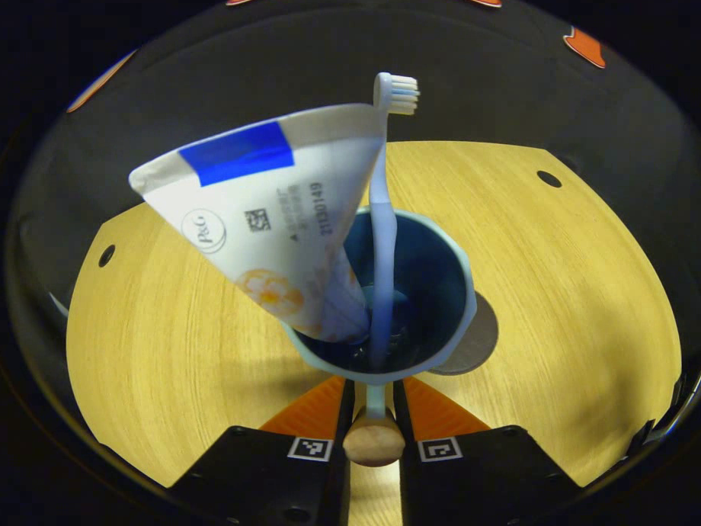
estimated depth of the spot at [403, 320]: 161 millimetres
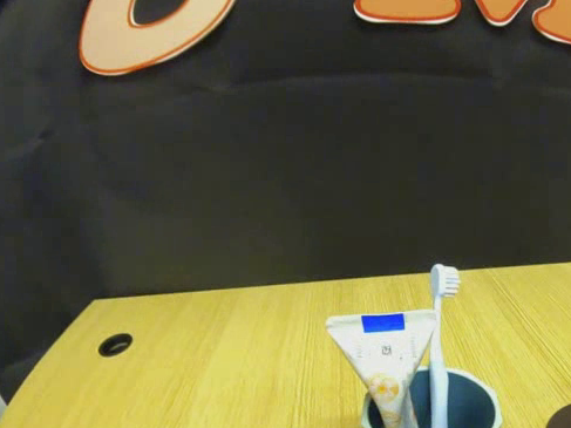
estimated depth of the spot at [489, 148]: 431 millimetres
